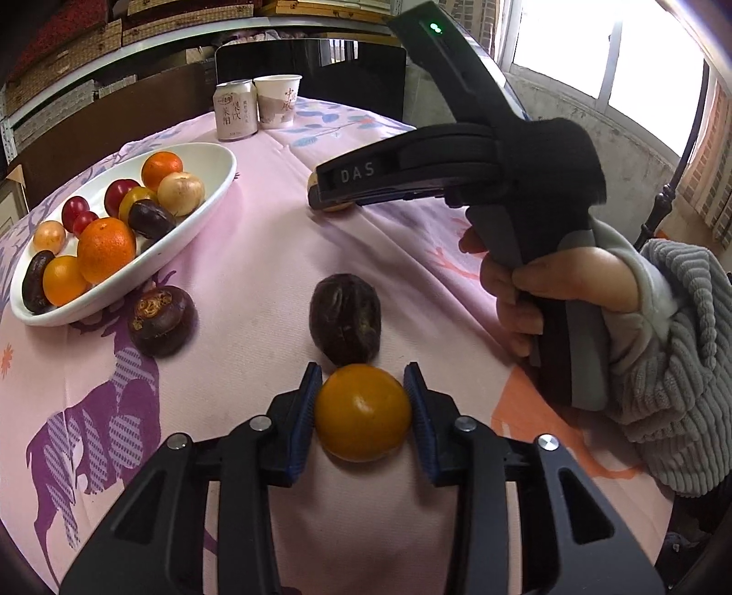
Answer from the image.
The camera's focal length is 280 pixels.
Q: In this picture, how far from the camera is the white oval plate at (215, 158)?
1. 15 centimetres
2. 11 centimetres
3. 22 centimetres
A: 3
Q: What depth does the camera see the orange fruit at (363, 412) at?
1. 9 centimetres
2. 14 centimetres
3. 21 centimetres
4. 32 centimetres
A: 1
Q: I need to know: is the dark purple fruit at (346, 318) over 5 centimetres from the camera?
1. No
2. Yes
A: 2
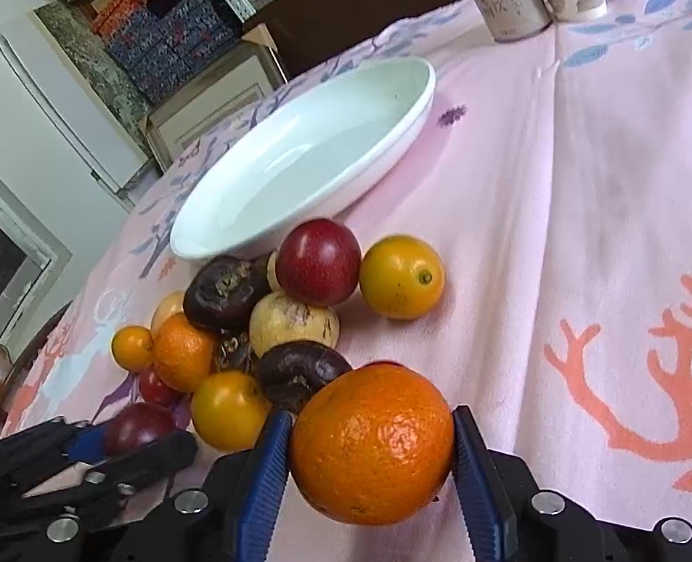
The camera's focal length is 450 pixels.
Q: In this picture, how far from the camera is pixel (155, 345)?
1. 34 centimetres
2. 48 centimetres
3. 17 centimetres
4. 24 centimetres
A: 4
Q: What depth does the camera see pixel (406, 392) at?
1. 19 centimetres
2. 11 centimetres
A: 2
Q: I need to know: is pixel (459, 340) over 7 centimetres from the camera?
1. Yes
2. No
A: 1
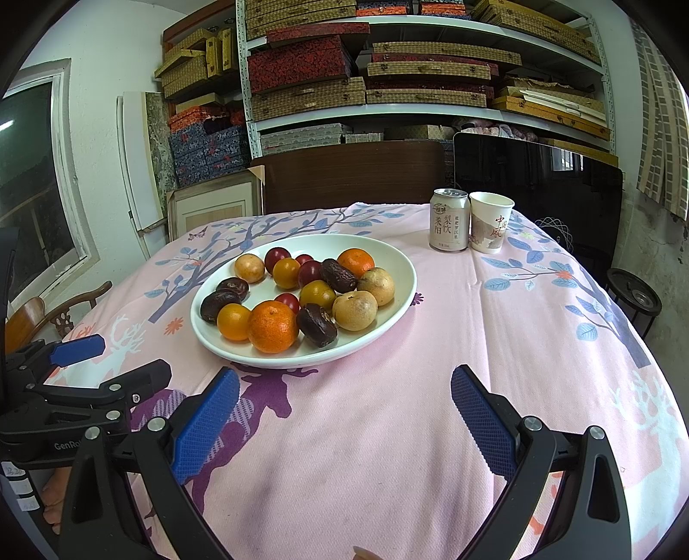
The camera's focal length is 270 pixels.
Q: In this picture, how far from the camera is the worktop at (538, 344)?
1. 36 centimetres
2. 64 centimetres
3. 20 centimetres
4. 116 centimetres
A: 3
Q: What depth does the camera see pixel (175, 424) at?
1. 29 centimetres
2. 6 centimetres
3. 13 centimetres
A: 2
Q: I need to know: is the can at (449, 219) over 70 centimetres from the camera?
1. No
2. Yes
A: 1
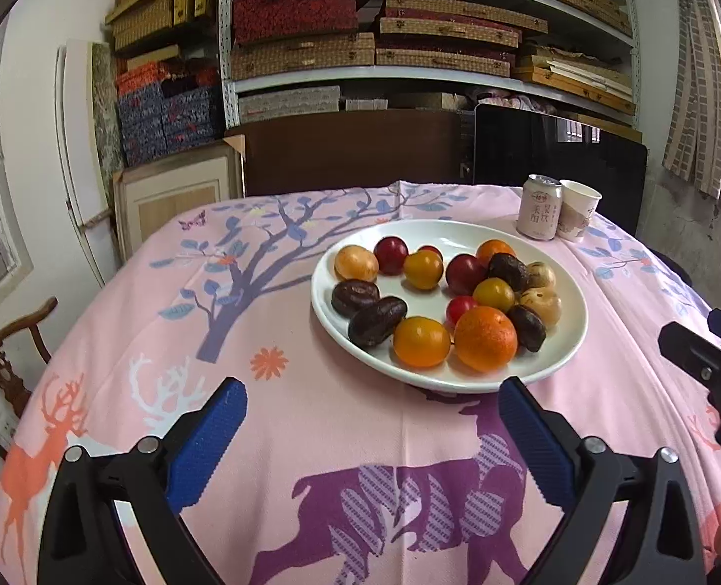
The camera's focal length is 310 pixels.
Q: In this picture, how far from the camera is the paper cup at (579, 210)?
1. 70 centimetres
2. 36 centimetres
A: 2
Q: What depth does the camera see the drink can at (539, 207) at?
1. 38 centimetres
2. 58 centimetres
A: 1
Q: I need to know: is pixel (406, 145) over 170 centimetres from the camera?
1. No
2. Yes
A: 1
